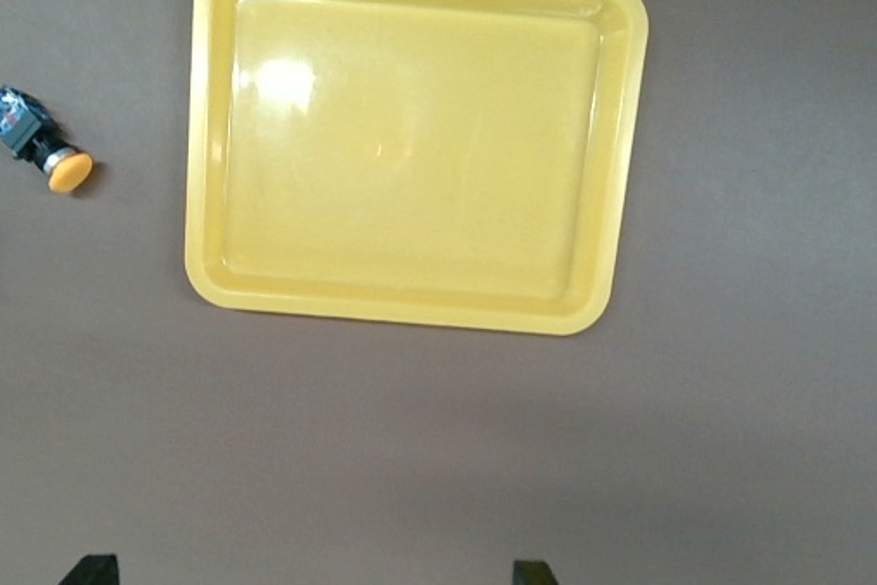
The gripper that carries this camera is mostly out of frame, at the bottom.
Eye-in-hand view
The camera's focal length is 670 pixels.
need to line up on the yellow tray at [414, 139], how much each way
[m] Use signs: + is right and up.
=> 0.053, 0.168
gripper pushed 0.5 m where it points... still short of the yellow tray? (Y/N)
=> N
